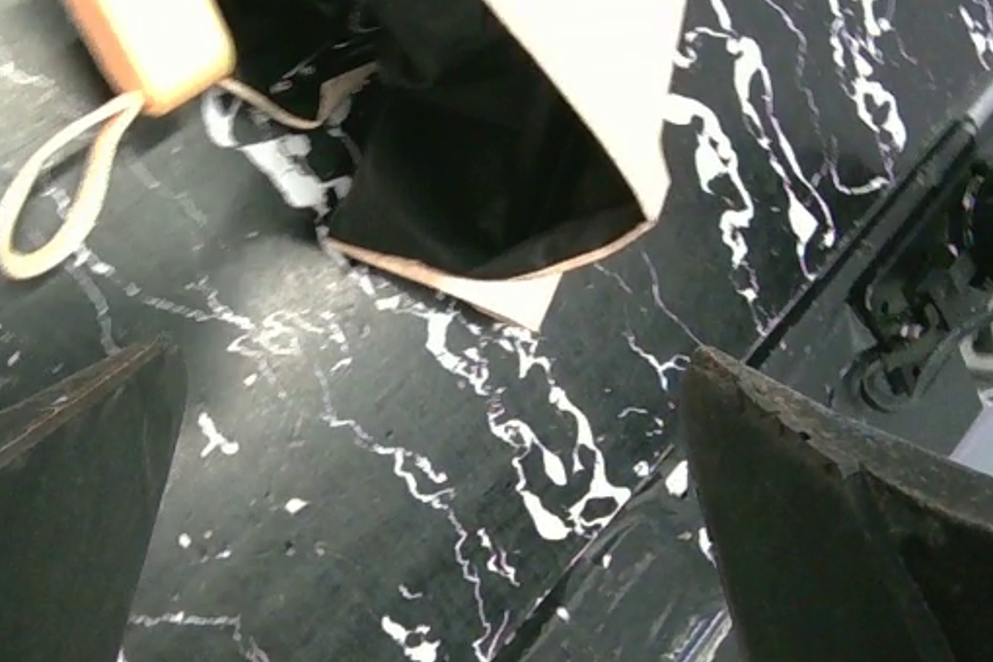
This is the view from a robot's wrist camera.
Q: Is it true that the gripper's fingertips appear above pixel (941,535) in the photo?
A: Yes
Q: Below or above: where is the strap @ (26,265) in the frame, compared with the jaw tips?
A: Above
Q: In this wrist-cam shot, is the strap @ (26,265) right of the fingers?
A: No
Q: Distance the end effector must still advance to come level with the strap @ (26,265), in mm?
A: 61
